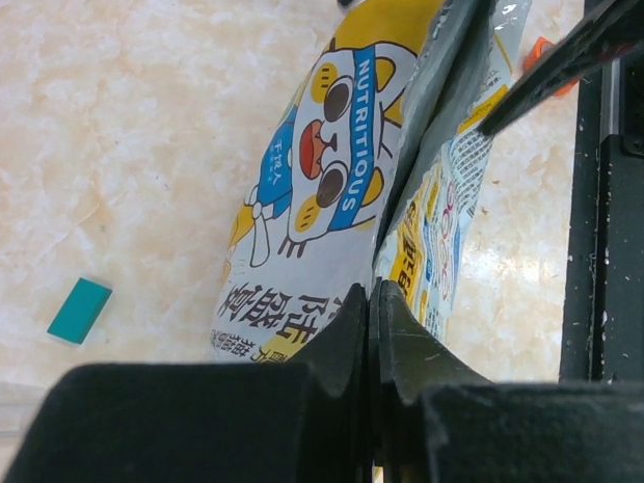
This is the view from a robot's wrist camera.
the glossy cartoon-cat bag located at (x=345, y=137) left/right of gripper: left
